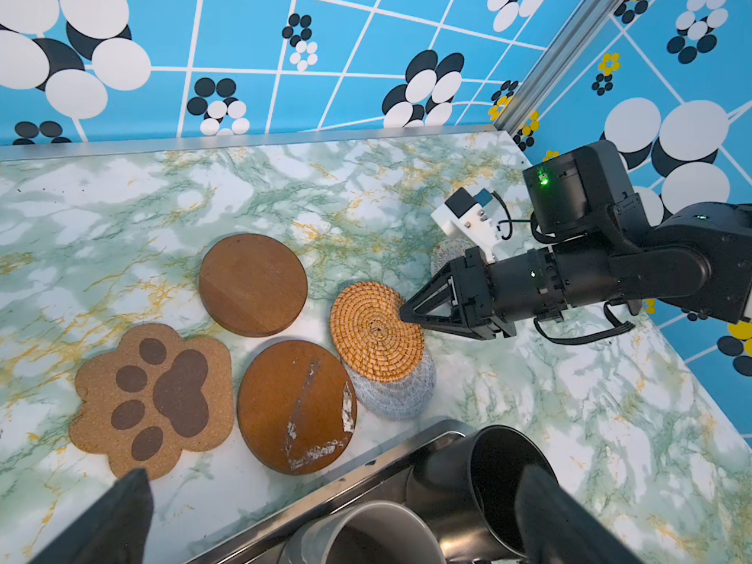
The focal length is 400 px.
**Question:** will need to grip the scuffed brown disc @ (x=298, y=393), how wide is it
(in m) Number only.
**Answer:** 0.11

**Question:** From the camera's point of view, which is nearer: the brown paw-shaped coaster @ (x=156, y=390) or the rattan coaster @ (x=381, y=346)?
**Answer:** brown paw-shaped coaster

